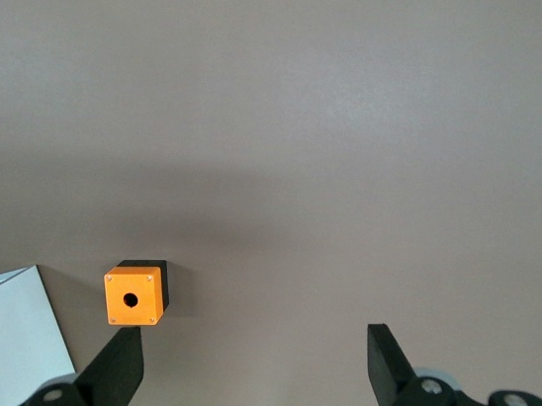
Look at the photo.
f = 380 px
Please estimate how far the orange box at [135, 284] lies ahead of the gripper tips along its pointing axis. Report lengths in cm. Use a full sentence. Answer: The forward distance from the fingertips along the gripper's axis to the orange box at [135, 284] is 37.4 cm.
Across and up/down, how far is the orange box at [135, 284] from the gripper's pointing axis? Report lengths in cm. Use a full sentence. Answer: To center the orange box at [135, 284] on the tool axis, the gripper moves 19.3 cm to the left and 11.7 cm down.
